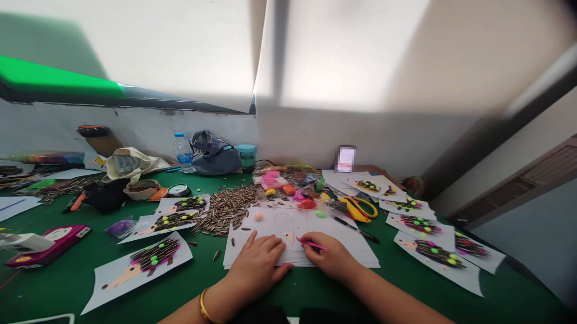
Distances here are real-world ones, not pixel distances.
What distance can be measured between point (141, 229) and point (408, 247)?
701mm

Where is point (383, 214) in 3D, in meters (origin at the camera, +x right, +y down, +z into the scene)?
(0.332, 0.219, 0.472)

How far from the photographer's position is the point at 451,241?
0.38 meters

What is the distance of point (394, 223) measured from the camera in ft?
1.45

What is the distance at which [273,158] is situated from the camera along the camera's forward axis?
717mm

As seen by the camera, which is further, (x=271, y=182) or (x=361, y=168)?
(x=361, y=168)

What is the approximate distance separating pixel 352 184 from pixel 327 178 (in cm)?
10.2

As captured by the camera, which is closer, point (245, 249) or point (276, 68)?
point (245, 249)

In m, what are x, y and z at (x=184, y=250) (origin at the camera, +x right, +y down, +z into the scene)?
(-0.227, 0.266, 0.333)

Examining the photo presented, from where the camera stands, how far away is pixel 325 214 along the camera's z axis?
1.469 feet

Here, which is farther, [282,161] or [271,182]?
[282,161]

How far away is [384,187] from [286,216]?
407mm

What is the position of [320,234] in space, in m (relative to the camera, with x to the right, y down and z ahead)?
(0.085, 0.210, 0.326)

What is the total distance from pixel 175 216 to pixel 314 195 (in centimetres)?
43.5

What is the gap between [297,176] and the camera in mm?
599

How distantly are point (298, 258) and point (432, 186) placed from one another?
0.92 metres

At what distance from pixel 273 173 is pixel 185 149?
40.1 centimetres

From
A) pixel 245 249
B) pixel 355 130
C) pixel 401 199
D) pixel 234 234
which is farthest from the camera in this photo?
pixel 355 130

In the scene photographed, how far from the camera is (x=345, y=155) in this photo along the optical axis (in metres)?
0.67

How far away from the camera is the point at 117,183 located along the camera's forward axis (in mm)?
481

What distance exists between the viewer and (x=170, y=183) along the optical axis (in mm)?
590

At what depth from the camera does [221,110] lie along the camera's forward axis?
56.2cm

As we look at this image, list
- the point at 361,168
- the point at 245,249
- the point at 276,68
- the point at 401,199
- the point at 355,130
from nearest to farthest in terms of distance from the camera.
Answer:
1. the point at 245,249
2. the point at 276,68
3. the point at 401,199
4. the point at 355,130
5. the point at 361,168
